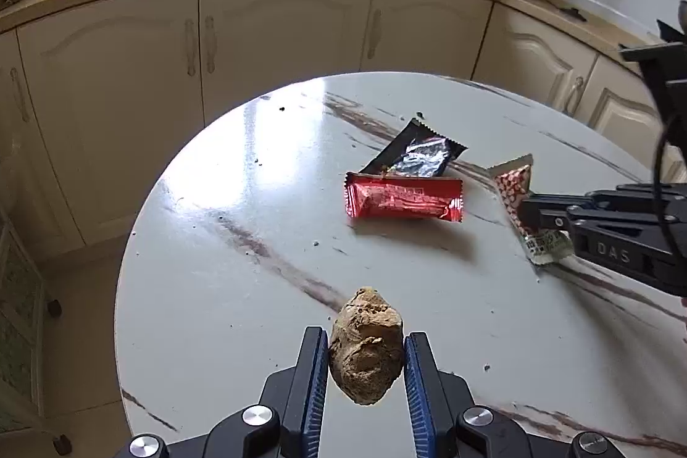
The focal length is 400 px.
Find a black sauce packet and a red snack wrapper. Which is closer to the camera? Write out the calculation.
Black sauce packet: at (418, 153), depth ≈ 30.5 cm
Red snack wrapper: at (370, 197), depth ≈ 27.0 cm
Compare the depths: 27.0 < 30.5
Answer: red snack wrapper
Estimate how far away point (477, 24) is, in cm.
105.1
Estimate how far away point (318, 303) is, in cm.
22.1
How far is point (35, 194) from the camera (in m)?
0.747
